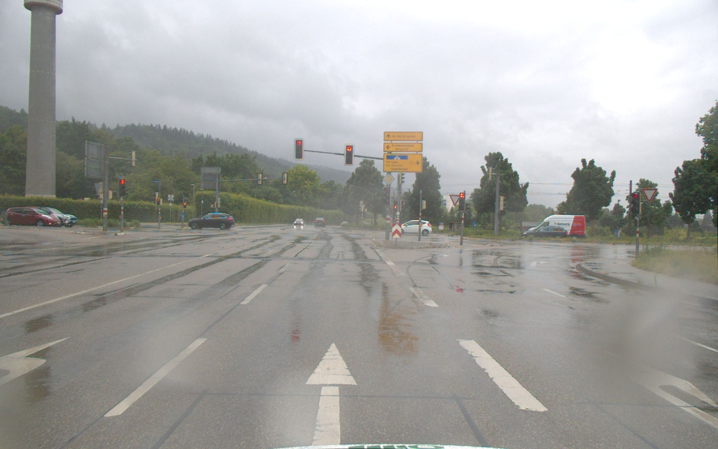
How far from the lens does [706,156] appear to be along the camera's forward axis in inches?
1308

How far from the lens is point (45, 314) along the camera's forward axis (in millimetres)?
9196

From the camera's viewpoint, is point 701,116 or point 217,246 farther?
point 701,116

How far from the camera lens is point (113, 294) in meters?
11.5

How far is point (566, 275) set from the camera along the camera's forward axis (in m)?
19.8

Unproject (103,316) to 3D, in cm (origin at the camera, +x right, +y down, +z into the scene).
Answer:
(-389, 135, 898)

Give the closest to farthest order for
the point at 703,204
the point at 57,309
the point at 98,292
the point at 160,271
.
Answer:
1. the point at 57,309
2. the point at 98,292
3. the point at 160,271
4. the point at 703,204

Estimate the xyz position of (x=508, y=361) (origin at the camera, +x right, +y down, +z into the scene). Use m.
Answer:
(1.61, 1.50, 6.78)

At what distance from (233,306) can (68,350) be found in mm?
3438

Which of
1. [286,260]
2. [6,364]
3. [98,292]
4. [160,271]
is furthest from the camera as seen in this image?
[286,260]

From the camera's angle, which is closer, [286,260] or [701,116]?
[286,260]

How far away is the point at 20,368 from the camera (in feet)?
19.6

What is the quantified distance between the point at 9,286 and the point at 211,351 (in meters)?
8.16

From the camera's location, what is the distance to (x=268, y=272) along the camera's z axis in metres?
16.1

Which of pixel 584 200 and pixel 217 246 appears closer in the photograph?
pixel 217 246

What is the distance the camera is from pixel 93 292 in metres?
11.4

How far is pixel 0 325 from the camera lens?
321 inches

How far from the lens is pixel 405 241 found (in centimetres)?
3615

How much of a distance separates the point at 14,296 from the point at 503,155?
6636 centimetres

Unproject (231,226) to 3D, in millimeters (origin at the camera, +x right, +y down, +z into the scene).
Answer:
(-13548, 568, 61350)

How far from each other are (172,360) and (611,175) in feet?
228

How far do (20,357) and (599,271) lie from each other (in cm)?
1847

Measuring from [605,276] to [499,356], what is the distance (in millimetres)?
14367
